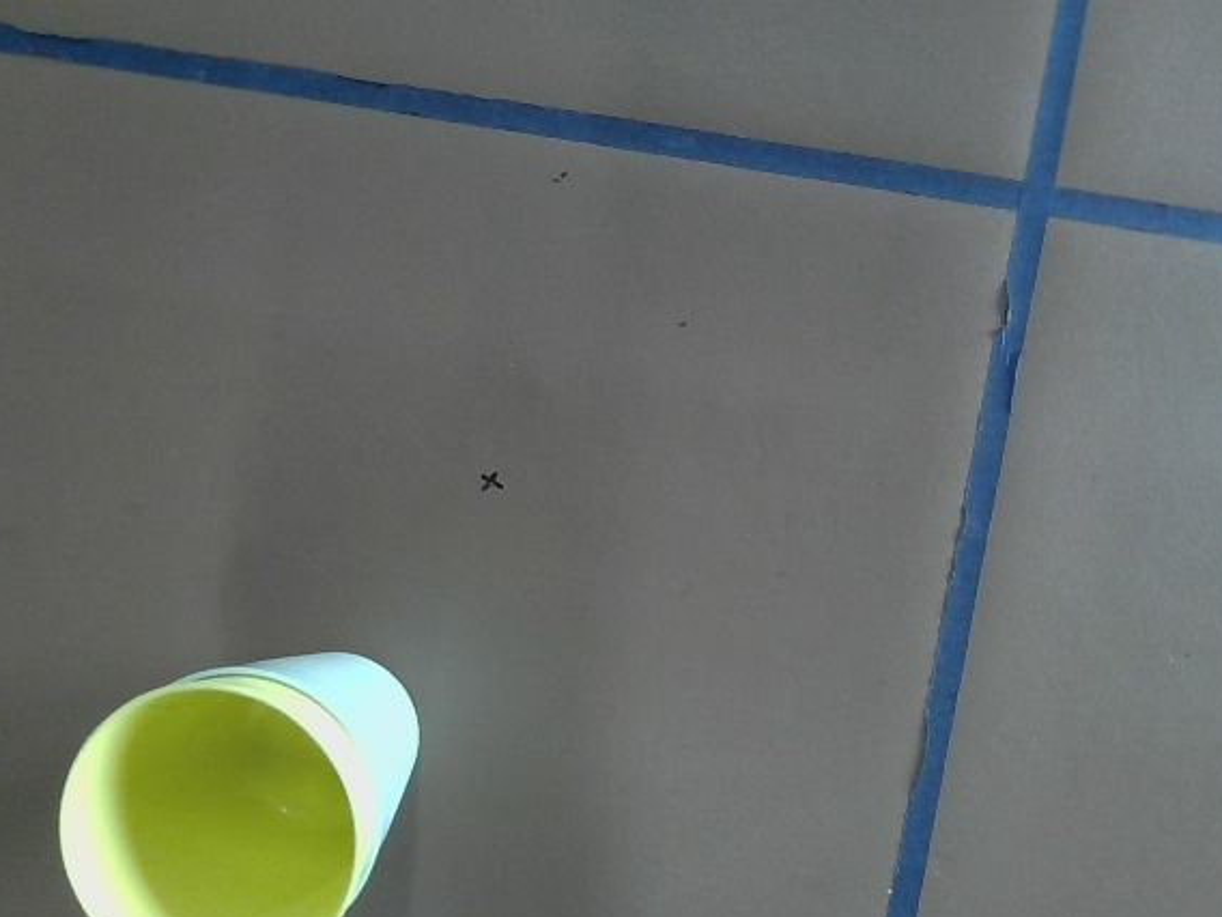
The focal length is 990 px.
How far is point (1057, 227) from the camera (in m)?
0.331
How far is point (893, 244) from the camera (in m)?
0.333
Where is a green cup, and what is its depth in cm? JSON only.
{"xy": [231, 801], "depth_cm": 31.9}
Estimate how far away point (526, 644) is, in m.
0.344
